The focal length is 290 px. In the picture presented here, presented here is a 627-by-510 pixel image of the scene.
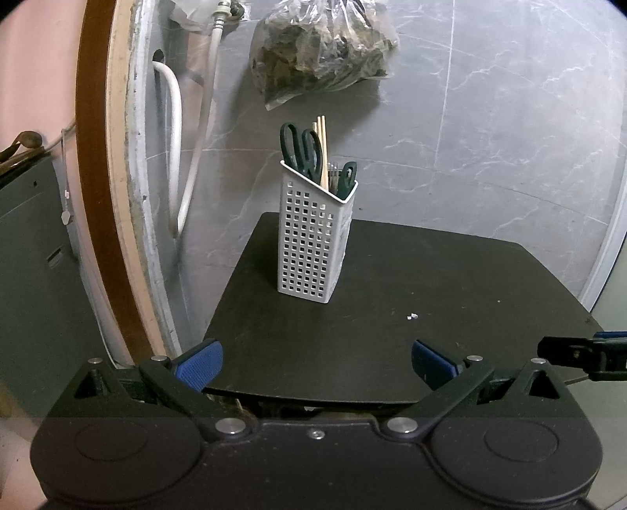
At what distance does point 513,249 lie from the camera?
2.051 ft

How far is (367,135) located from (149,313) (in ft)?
2.15

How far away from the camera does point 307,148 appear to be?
13.26 inches

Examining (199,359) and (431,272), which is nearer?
(199,359)

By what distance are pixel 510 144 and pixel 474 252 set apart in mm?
291

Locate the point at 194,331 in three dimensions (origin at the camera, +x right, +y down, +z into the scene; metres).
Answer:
(-0.384, 0.200, 0.848)

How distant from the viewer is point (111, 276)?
1.887 feet

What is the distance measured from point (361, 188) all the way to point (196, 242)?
42.3 cm

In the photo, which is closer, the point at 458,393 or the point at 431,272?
the point at 458,393

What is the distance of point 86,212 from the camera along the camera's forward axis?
49.3 centimetres

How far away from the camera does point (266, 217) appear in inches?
24.02

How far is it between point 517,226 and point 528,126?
0.898 ft

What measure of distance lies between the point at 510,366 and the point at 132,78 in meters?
0.78

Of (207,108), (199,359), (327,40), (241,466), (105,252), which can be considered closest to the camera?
(241,466)

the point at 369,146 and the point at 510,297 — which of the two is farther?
the point at 369,146

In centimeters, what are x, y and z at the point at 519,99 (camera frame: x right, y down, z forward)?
(48.1, -40.0, 48.3)

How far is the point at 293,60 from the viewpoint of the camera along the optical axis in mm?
361

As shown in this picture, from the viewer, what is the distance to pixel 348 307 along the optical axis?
37.4 centimetres

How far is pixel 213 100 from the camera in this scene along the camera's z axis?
52.3 centimetres

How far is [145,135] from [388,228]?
558 mm

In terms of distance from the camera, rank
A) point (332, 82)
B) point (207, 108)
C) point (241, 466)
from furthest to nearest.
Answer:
point (207, 108) → point (332, 82) → point (241, 466)

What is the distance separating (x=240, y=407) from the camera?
247 mm

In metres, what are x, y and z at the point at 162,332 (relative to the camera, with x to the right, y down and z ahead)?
(-0.408, 0.170, 0.684)
